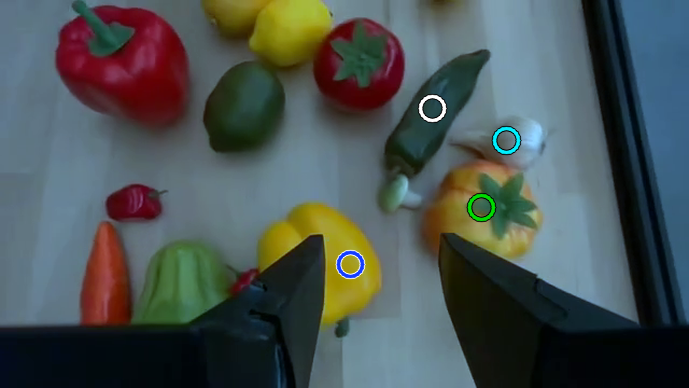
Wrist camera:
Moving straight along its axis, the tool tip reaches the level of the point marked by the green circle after 0.119 m.
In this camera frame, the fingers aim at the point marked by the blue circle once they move down.
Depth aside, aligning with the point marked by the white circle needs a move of 0.060 m right and 0.021 m up.
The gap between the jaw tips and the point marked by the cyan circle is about 0.210 m.
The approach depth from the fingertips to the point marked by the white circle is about 0.190 m.
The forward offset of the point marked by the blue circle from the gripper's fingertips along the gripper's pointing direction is 0.092 m.
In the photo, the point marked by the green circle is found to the right of the gripper.
